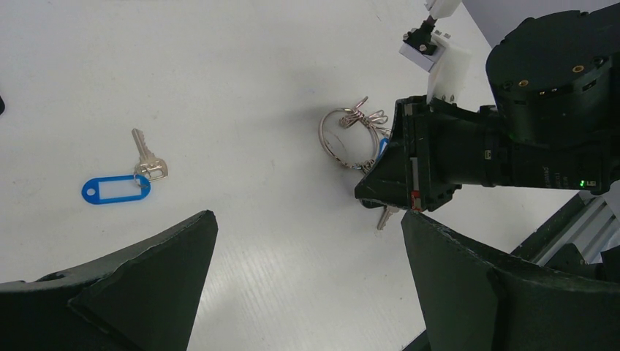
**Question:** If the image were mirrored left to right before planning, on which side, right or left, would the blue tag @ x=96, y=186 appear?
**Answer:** Right

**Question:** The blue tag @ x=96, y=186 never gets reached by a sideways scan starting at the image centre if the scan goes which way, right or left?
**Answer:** Right

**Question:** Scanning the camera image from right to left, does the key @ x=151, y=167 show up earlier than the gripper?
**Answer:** No

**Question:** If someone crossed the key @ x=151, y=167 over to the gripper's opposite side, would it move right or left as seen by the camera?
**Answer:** Right

